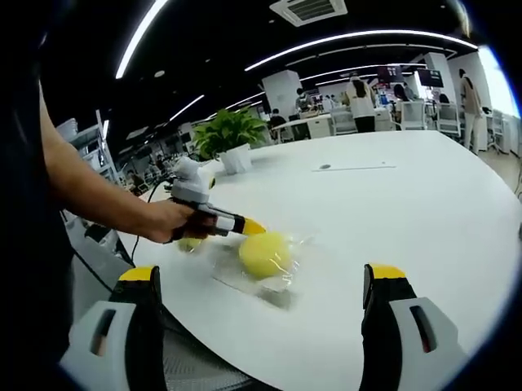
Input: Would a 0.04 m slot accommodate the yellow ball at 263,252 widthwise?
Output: No.
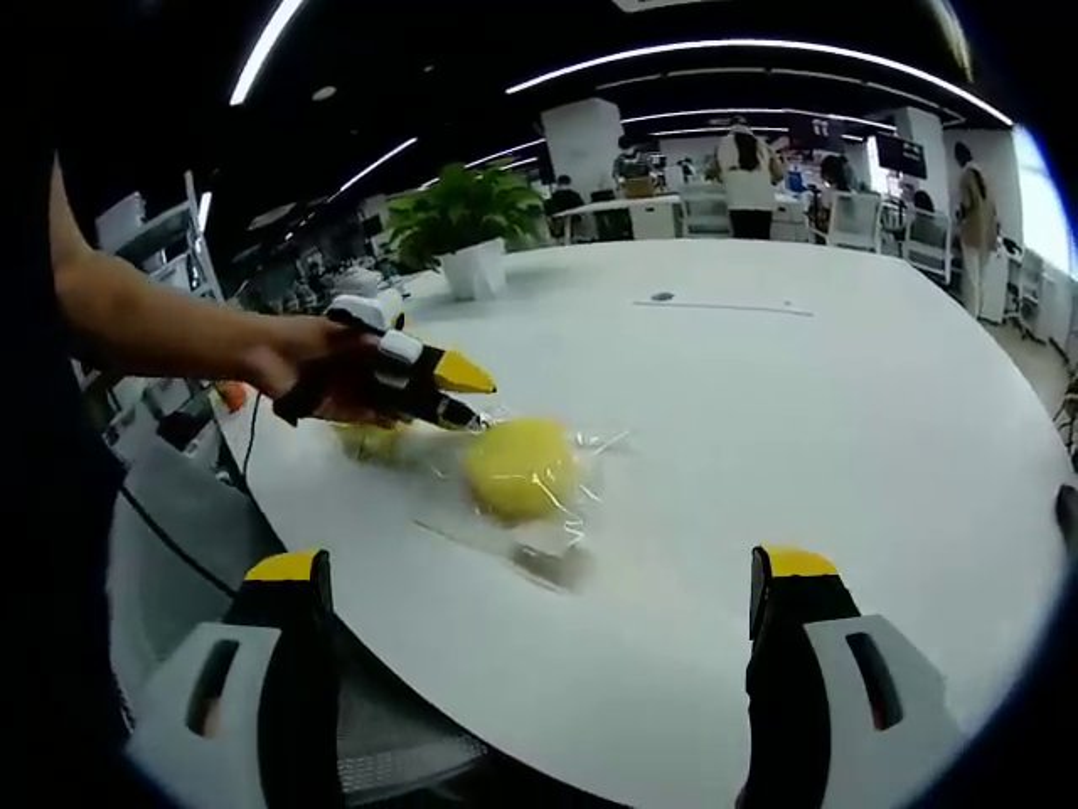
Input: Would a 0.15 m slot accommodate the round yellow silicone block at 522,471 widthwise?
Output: Yes.
